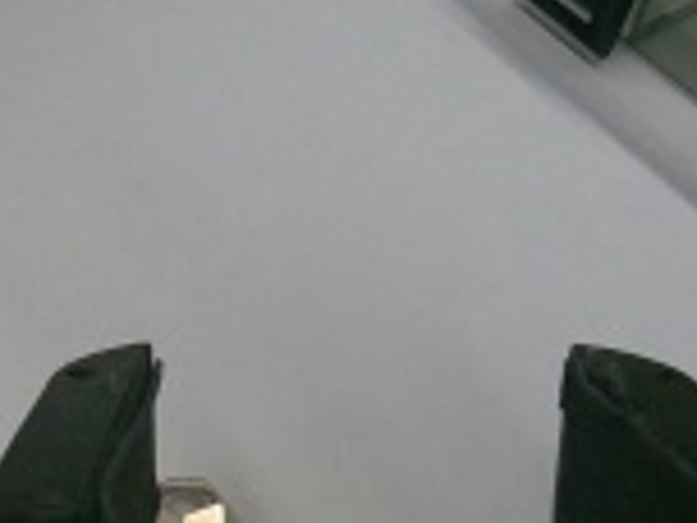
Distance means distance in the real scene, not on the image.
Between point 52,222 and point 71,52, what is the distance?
4.5 cm

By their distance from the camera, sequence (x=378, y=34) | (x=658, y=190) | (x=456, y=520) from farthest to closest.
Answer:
(x=378, y=34), (x=658, y=190), (x=456, y=520)

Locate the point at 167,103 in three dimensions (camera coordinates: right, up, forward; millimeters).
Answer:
(-36, 31, 197)

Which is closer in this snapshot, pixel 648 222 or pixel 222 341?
pixel 222 341

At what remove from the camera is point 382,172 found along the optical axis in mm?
189

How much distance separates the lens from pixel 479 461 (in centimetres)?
15.4

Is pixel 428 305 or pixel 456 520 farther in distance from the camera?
pixel 428 305

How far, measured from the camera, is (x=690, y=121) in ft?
0.67

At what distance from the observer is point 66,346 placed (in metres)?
0.16

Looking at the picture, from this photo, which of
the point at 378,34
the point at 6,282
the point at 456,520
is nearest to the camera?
the point at 456,520

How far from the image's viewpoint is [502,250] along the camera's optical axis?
0.18 meters

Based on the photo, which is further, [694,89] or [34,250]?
[694,89]

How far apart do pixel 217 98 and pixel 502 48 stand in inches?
2.37

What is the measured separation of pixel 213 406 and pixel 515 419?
4.8cm

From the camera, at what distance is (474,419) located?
0.16 m

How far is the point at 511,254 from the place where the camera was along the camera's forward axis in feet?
0.59

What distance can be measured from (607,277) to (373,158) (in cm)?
4.8

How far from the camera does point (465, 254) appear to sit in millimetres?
179

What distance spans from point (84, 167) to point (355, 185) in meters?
0.05

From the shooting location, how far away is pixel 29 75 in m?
0.20

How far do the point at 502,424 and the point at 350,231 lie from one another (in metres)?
0.04

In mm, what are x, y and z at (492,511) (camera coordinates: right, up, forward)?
(22, -38, 149)

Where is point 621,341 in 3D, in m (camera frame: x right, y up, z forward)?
(0.045, -0.014, 0.170)
